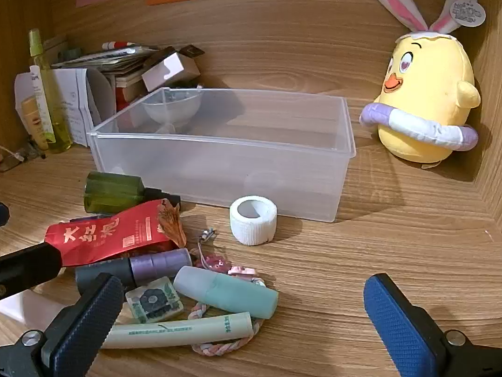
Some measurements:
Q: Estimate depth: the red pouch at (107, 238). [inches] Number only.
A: 8.8
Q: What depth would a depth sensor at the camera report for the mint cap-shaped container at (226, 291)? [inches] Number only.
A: 7.0
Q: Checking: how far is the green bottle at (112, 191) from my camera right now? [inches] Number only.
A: 9.7
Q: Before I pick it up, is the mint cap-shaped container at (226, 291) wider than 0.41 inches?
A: yes
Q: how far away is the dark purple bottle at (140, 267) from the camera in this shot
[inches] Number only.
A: 7.6
